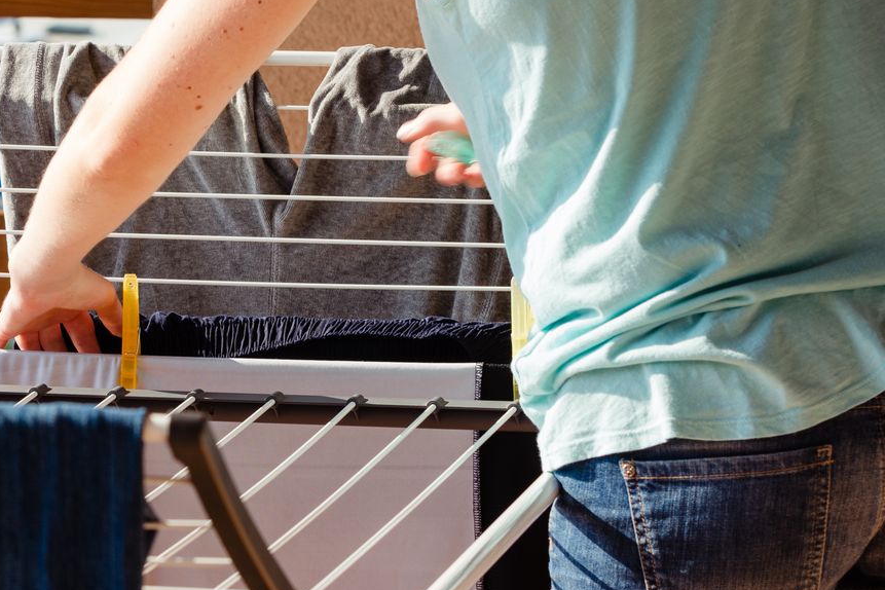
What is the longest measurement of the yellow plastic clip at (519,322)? 0.09 m.
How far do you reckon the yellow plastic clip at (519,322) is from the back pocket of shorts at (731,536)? 0.32 m.
